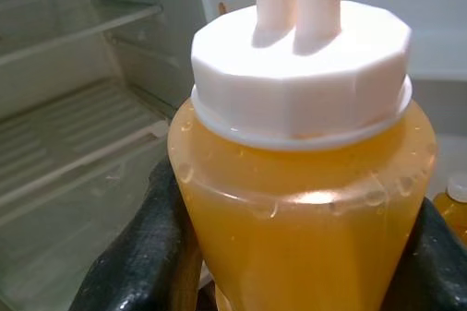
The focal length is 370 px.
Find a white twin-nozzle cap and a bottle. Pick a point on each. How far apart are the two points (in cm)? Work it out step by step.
White twin-nozzle cap: pixel (331, 86), depth ≈ 5.4 cm
Bottle: pixel (303, 150), depth ≈ 5.7 cm
Difference across the image ≈ 1.0 cm
Depth difference = 5.7 − 5.4 = 0.3 cm
Distance = √(difference across the image² + depth difference²) = √(1.0² + 0.3²) = 1.0 cm
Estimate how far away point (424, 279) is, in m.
0.06
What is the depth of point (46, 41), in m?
0.44
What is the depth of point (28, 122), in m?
0.63
